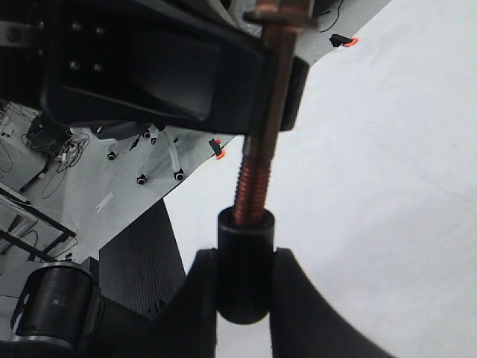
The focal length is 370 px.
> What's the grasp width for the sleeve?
~1.6 centimetres.
